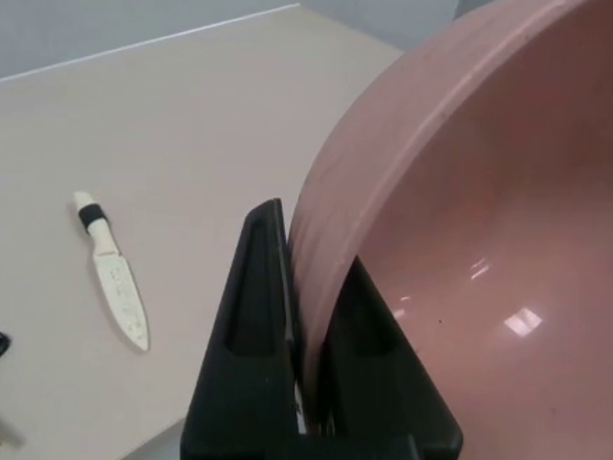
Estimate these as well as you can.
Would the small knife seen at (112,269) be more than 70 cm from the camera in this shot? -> no
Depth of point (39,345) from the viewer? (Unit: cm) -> 32.3 cm
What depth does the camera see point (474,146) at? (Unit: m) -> 0.135 m
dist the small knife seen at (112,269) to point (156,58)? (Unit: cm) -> 42.6 cm
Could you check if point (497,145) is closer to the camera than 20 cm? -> yes
